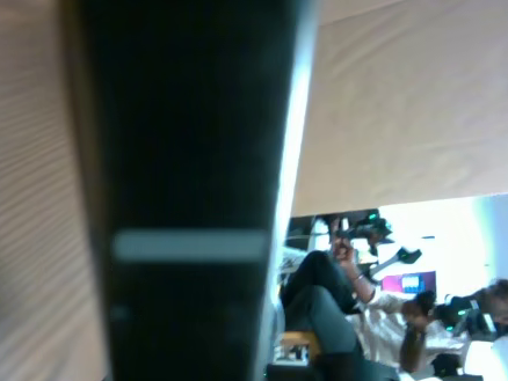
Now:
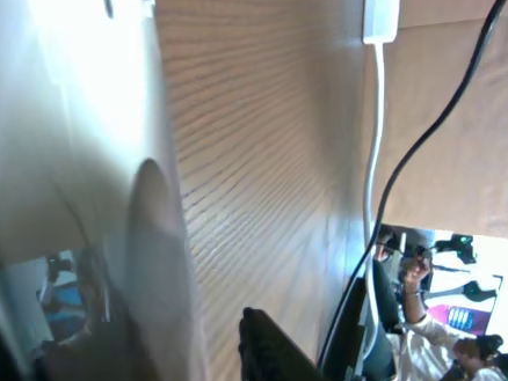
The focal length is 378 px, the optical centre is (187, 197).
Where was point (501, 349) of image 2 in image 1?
[436, 301]
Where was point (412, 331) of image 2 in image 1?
[368, 308]
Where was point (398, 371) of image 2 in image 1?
[365, 347]
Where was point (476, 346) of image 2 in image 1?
[416, 306]
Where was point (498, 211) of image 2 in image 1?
[379, 182]
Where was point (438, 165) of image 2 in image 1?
[321, 154]
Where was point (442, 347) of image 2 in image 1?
[396, 314]
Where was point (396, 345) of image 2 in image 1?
[357, 324]
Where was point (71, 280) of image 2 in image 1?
out of view
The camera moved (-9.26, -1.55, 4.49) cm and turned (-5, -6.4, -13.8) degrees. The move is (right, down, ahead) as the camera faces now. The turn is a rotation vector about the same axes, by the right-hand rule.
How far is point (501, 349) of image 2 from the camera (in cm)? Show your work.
In image 1: (436, 301)
Lens distortion: small
Corrected for the turn = (436, 301) rotated by (5, 6.4, 13.8) degrees = (462, 337)
Disparity in x = 462 - 501 = -39 px
Pixels from centre = 462 - 187 = 275 px
Depth = (focal length * move right - pixels from centre * move ahead) / disparity = (378 * (-9.26) - 275 * 4.49) / (-39) = (-3500.28 - 1234.75) / (-39) = -4735.03 / (-39) = 121.4 cm
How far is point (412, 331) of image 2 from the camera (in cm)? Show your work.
In image 1: (368, 308)
Lens distortion: small
Corrected for the turn = (368, 308) rotated by (5, 6.4, 13.8) degrees = (387, 324)
Disparity in x = 387 - 412 = -25 px
Pixels from centre = 387 - 187 = 200 px
Depth = (focal length * move right - pixels from centre * move ahead) / disparity = (378 * (-9.26) - 200 * 4.49) / (-25) = (-3500.28 - 898) / (-25) = -4398.28 / (-25) = 175.9 cm
